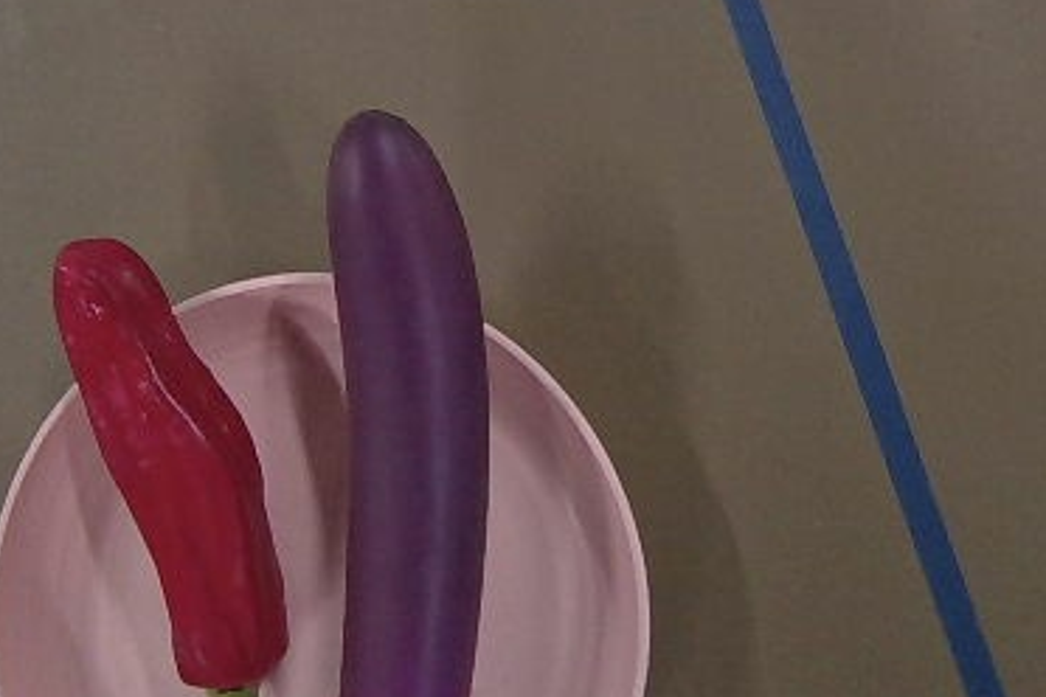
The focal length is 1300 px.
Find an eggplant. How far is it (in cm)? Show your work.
Location: (403, 265)
Endpoints: (350, 498), (485, 498)
Span in the image = 485 - 350 = 135 px
Physical span ≈ 3.7 cm
Distance = focal length · physical span / span in the image = 1300 · 3.7 / 135 = 35.6 cm
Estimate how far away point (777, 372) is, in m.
0.397
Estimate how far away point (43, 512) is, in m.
0.408
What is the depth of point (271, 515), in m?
0.414
